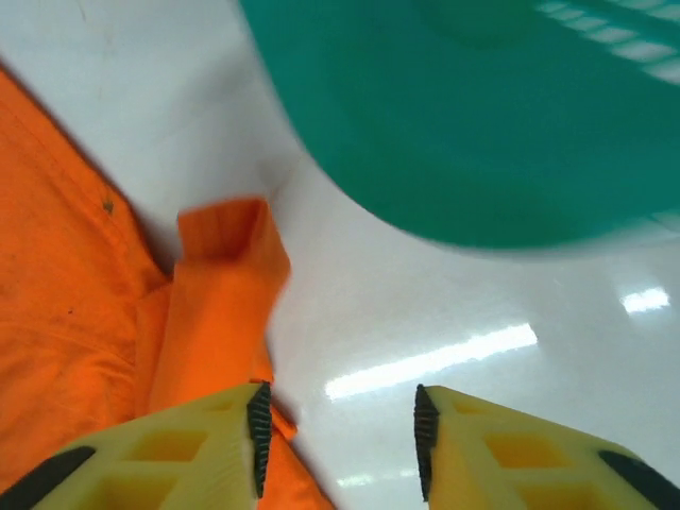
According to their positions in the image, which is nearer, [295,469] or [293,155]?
[293,155]

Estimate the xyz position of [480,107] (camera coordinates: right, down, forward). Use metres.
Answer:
(0.050, -0.051, 0.144)

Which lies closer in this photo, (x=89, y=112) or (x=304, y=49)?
(x=304, y=49)

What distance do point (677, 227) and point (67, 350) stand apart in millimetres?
306

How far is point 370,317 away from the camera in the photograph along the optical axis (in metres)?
0.195

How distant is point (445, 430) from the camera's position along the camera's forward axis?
0.071 m

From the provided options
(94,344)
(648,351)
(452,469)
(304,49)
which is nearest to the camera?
(452,469)

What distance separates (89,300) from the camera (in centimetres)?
22.3

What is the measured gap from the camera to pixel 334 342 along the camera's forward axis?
0.205m

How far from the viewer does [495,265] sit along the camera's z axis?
17.2cm

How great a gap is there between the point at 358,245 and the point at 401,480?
0.149 m

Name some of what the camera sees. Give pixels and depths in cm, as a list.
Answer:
- teal basket (479, 129): 14.6 cm

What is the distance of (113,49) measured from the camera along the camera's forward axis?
165 mm

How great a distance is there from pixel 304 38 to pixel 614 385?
0.195 m

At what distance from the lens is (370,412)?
22.1cm

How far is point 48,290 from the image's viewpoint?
8.93 inches

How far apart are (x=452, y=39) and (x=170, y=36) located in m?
0.105

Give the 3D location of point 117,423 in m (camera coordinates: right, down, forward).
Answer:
(-0.140, 0.107, 0.263)
